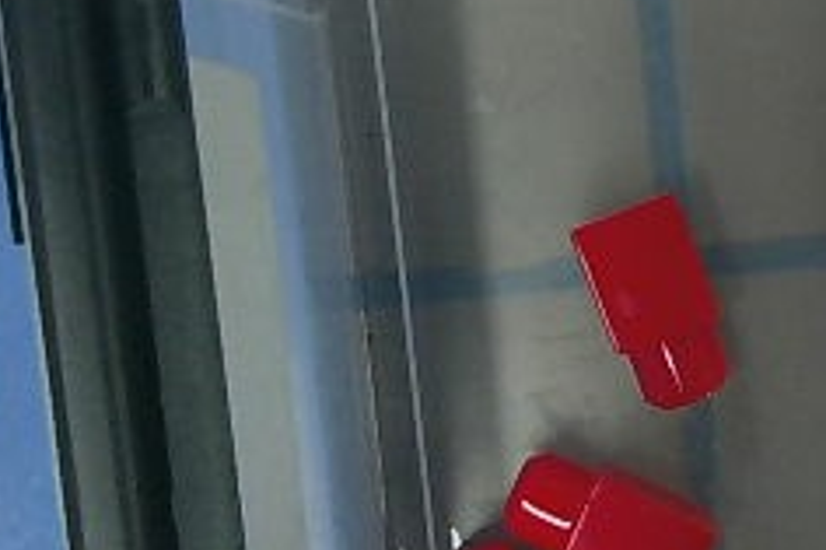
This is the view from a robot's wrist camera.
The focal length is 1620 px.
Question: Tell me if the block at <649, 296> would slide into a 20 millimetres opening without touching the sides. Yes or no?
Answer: No.

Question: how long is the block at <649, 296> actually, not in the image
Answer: 58 millimetres.

